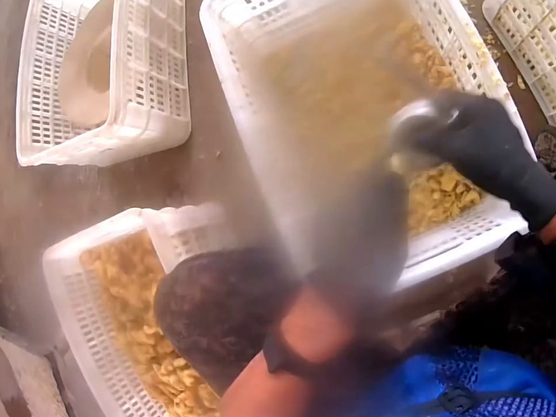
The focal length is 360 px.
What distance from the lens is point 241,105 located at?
0.488 metres

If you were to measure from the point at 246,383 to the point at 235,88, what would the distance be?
1.265ft

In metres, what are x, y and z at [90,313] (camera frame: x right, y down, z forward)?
(-0.439, 0.242, 0.716)

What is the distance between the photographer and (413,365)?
30.4 centimetres

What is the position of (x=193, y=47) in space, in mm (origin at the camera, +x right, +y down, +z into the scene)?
(-221, -393, 803)

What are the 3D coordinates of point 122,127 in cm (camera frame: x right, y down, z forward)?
(-29.0, -14.3, 60.2)

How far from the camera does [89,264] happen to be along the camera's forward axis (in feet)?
2.422

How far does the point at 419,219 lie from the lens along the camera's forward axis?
0.333 metres

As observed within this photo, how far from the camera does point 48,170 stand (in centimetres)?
100.8

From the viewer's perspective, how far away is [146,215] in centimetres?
54.7

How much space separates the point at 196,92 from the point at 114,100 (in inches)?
11.06

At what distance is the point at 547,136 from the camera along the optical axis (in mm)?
542

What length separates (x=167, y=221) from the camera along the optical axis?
60.8cm

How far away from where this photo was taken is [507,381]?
27.3 cm

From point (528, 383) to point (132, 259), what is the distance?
735 mm
